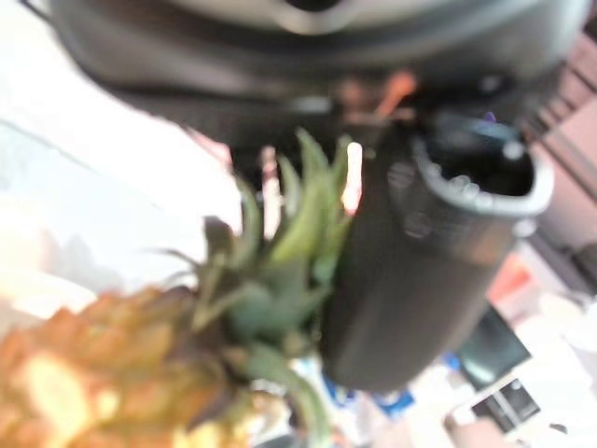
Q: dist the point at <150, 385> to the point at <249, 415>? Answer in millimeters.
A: 35 mm
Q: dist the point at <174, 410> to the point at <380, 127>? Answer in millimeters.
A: 109 mm
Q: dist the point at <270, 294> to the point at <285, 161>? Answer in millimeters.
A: 43 mm
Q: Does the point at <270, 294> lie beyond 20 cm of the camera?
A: no
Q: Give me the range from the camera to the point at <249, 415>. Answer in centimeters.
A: 9.9 cm
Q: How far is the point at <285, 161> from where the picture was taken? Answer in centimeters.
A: 8.8 cm
